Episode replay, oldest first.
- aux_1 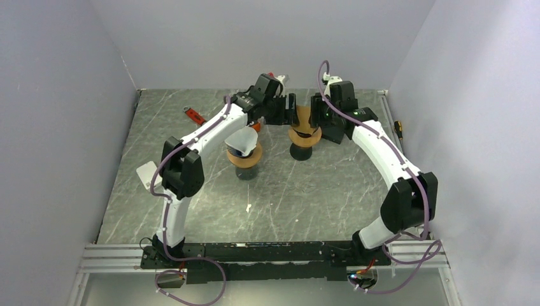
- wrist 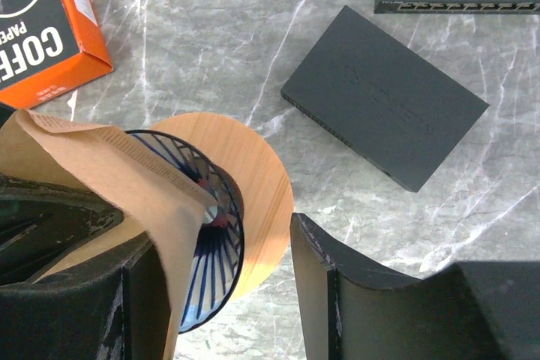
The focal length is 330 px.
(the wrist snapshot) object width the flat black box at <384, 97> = 10.2 cm
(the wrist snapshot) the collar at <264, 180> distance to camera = 19.7 cm
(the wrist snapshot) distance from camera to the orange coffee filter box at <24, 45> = 31.7 cm
